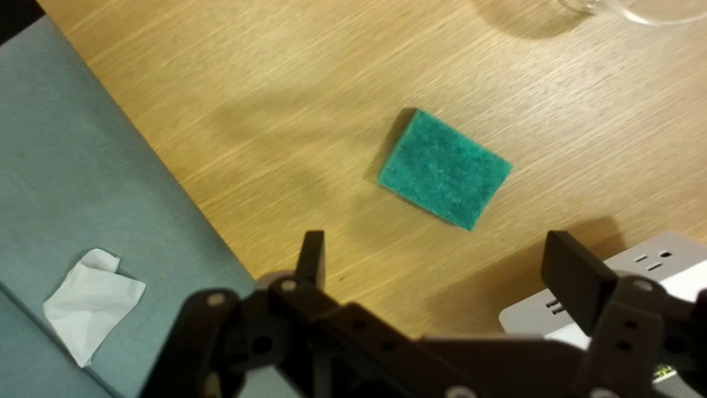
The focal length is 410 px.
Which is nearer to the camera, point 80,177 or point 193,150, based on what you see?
point 193,150

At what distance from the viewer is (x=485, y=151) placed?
299 millimetres

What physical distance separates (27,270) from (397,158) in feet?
2.045

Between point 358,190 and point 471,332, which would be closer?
point 358,190

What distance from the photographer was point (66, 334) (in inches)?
24.41

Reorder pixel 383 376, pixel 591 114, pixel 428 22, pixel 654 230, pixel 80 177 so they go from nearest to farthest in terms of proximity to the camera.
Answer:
pixel 383 376 → pixel 428 22 → pixel 591 114 → pixel 654 230 → pixel 80 177

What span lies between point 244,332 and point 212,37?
24.2cm

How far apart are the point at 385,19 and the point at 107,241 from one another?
53.3 centimetres

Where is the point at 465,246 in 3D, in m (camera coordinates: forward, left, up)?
(0.338, -0.090, -0.038)

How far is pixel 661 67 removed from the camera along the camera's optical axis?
300 millimetres

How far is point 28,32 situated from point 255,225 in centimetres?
46.1

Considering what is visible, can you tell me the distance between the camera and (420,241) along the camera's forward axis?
33.5 centimetres

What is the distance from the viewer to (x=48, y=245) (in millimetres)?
599

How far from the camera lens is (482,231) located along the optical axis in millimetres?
335

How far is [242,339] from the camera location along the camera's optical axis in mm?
110

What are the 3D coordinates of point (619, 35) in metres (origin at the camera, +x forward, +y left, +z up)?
(0.292, -0.189, 0.120)

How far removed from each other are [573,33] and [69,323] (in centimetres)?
74.2

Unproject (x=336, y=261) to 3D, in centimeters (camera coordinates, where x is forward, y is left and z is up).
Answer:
(33.5, 1.7, -5.0)

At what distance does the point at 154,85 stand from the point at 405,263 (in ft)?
0.773

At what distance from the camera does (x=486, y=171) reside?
0.302 meters

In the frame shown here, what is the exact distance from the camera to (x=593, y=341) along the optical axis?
3.38 inches

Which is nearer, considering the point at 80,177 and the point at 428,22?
the point at 428,22

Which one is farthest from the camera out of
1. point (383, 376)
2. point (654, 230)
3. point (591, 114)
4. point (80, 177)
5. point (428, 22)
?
point (80, 177)
